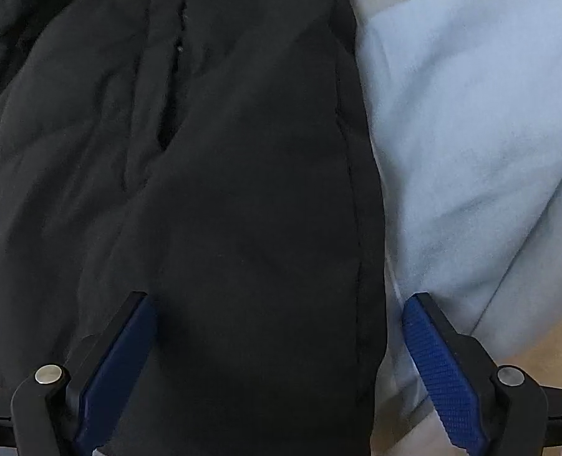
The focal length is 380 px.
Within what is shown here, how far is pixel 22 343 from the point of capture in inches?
6.66

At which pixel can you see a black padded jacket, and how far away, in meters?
[179, 129], 0.142 meters

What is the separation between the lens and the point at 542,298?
0.302ft

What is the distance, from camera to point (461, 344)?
86mm

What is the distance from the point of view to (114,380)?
0.08m

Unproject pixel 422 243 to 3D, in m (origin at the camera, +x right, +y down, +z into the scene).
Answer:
(0.045, 0.006, 0.117)

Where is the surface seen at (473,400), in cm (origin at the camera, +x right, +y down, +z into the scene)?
(4.0, 3.7, 6.8)

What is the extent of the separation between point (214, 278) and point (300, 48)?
0.09 metres

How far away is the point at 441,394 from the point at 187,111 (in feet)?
0.45

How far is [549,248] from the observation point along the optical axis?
9.3 centimetres

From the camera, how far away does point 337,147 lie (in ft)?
0.40

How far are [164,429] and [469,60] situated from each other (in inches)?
6.44

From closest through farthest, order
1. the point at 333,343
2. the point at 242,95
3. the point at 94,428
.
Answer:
the point at 94,428 < the point at 333,343 < the point at 242,95

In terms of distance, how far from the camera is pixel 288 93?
125 mm

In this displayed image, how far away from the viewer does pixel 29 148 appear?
20.2 centimetres

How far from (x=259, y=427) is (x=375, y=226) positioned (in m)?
0.07

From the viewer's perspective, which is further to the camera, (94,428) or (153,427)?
(153,427)

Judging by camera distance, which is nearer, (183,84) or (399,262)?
(399,262)

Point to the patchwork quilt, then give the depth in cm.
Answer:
(560, 42), 9.5 cm
